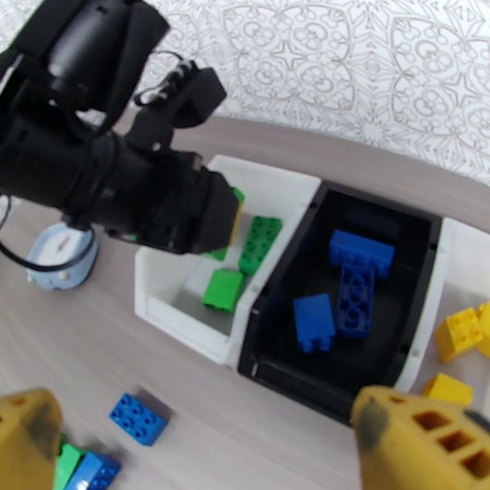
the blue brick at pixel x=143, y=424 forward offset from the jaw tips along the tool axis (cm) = 11
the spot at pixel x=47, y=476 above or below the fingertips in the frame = below
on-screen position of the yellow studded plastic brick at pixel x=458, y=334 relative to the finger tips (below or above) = above
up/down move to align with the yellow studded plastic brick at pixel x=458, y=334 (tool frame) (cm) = down: 7
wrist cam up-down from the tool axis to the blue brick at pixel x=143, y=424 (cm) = down: 18
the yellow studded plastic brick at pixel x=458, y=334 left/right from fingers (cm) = right: 20
